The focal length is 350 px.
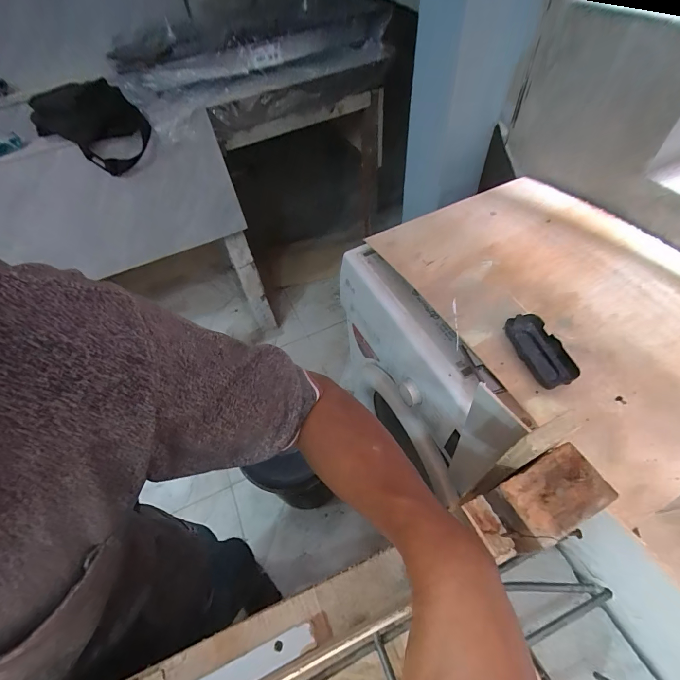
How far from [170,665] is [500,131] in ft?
3.62

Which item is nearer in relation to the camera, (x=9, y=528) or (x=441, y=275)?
(x=9, y=528)

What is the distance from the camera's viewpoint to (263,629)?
0.31 metres

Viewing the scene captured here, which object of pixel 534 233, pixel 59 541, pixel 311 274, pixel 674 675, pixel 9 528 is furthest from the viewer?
pixel 311 274

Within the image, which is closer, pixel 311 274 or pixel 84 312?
pixel 84 312

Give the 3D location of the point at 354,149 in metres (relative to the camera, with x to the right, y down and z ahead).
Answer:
(0.057, -0.736, 1.371)

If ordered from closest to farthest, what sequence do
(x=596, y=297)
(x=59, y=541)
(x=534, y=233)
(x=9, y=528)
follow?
(x=9, y=528) → (x=59, y=541) → (x=596, y=297) → (x=534, y=233)

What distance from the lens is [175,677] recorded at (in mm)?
298

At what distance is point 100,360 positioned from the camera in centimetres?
17.0

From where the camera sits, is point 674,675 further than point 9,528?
Yes

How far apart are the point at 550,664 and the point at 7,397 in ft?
1.40

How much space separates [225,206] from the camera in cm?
111.5

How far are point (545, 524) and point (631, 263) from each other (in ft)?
1.82

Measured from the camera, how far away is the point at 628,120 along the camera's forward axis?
615 millimetres

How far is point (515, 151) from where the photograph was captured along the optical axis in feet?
2.73

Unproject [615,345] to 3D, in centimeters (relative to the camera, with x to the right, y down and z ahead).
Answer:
(39.0, 0.7, 50.3)

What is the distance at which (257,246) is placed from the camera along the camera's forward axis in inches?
76.18

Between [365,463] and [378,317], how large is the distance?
421 mm

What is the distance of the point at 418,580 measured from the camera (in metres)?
0.20

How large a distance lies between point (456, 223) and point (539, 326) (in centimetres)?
28.1

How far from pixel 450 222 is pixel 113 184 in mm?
826

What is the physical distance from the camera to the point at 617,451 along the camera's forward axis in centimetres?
42.8

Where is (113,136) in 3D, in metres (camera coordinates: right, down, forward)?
(-0.538, -0.483, 0.842)
